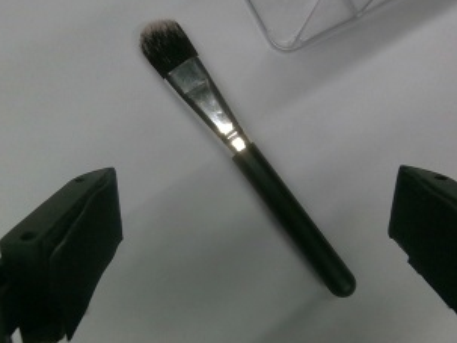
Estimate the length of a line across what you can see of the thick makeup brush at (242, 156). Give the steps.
Physical size ≈ 14.3 cm
Edge pixels: (150, 23), (339, 296)
Size in pixels = √((339 − 150)² + (296 − 23)²) = 332 px
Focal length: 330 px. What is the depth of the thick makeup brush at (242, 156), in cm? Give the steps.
Depth = focal length × physical size ÷ size in pixels = 330 × 14.3 ÷ 332 = 14.2 cm
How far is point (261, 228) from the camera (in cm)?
14.2
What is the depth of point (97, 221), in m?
0.082
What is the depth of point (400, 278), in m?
0.142
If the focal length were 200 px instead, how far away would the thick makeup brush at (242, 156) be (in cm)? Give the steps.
Depth = focal length × physical size ÷ size in pixels = 200 × 14.3 ÷ 332 = 8.6 cm
